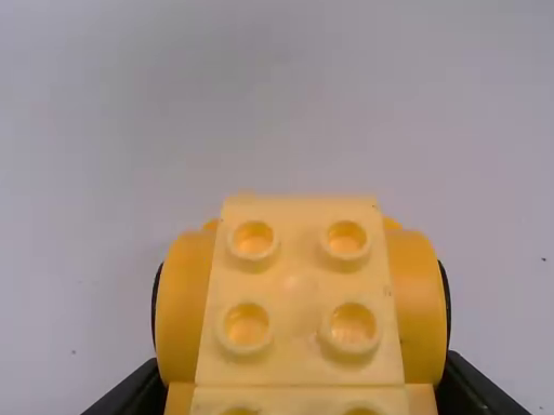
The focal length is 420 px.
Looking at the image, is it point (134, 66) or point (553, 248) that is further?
point (134, 66)

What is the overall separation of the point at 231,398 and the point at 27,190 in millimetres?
119

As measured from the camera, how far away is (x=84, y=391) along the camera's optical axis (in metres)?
0.103

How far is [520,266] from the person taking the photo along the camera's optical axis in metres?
0.115

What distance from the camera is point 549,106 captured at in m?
0.153

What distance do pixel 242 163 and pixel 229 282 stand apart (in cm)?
7.9

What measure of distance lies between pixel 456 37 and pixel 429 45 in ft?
0.047

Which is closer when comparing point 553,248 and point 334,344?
point 334,344

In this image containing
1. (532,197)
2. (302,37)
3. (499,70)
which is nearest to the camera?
(532,197)

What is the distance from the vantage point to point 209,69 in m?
0.179

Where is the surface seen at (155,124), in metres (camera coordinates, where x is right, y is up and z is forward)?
(-0.045, 0.031, 0.161)

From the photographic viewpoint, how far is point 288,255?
2.90 inches

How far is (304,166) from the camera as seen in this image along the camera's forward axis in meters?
0.143

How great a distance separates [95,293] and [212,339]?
2.65 inches

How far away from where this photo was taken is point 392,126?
0.152 m

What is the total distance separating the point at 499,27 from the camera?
185 millimetres

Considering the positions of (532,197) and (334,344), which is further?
(532,197)

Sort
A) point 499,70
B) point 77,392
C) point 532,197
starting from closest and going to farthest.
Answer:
point 77,392 → point 532,197 → point 499,70

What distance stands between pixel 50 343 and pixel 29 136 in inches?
3.37

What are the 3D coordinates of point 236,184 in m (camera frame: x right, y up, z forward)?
(-0.013, 0.008, 0.140)

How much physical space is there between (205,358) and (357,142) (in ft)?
0.339

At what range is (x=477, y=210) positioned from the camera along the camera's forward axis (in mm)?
127

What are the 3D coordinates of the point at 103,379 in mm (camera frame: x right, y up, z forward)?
(-43, -43, 105)
